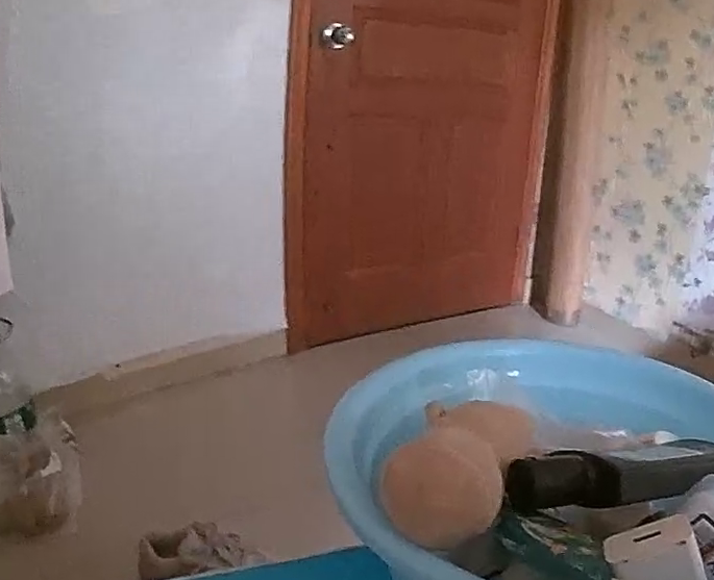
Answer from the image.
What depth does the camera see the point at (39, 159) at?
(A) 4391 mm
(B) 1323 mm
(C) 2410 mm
B
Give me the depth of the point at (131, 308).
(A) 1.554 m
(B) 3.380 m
A
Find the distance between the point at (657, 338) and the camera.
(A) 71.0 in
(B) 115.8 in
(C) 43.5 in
A
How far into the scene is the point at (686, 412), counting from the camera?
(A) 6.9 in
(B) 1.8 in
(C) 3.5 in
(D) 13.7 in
D
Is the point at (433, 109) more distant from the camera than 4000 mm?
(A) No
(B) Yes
A
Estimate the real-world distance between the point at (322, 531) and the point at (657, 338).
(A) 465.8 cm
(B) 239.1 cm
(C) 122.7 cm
C
